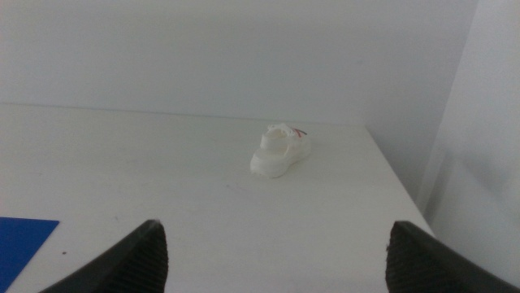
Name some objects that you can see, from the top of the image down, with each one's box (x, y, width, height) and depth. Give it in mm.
- white shoe: [250, 124, 60, 54], 489 mm
- blue mat: [0, 217, 58, 76], 344 mm

